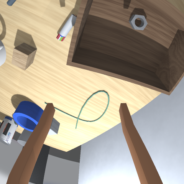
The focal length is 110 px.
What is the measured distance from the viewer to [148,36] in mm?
159

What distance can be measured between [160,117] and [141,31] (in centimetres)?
29.0

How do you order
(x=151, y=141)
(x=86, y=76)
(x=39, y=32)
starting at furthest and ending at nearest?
(x=151, y=141), (x=86, y=76), (x=39, y=32)

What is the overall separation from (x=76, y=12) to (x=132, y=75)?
0.14 meters

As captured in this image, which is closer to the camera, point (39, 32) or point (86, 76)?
point (39, 32)

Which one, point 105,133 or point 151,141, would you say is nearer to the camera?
point 151,141

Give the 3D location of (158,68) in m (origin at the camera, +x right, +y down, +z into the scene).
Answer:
(0.141, -0.050, 0.194)

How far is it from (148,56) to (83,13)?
0.15 m

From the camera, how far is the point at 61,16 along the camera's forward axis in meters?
0.15

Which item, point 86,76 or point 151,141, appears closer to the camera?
point 86,76

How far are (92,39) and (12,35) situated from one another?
17.2 cm

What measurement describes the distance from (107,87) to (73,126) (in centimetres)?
20.0

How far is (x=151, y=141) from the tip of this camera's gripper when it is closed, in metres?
0.31

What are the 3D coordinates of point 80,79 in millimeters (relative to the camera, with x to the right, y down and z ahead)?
(-25, -28, 231)

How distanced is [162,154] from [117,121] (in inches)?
7.25

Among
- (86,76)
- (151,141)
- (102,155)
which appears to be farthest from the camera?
(102,155)

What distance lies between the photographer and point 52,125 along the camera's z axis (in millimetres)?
311

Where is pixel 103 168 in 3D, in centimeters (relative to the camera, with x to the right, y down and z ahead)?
(4.9, 34.5, 39.9)

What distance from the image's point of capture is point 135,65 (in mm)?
194

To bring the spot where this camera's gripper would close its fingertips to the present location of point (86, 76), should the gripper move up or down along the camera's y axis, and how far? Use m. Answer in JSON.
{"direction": "up", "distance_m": 0.049}

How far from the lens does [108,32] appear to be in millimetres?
162

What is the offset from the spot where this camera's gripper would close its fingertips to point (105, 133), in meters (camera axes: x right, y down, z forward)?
(0.076, 0.199, 0.410)

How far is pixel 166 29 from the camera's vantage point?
0.469ft

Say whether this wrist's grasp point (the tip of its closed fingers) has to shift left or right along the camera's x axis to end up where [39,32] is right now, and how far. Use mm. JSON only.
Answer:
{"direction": "left", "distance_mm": 94}

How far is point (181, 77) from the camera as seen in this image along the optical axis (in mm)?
133

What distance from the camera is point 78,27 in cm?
10.2

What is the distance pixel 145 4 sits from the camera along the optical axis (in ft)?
0.37
